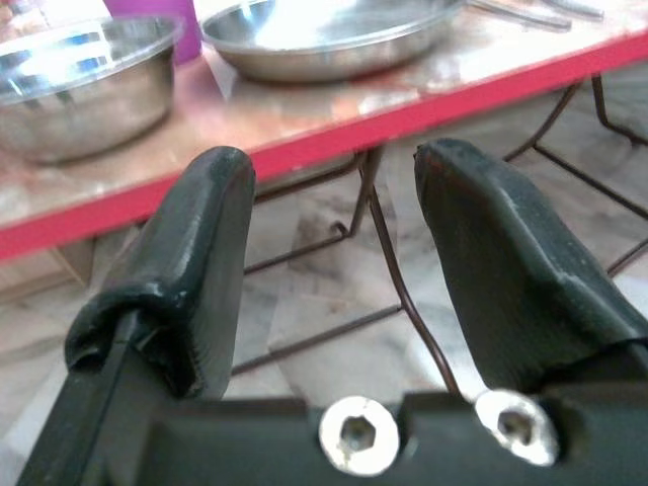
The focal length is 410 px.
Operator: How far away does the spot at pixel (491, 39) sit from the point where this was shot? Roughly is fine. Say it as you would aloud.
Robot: twenty-eight centimetres
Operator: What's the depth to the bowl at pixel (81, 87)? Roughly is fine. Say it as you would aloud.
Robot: twenty centimetres
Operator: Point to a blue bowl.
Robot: not in the image
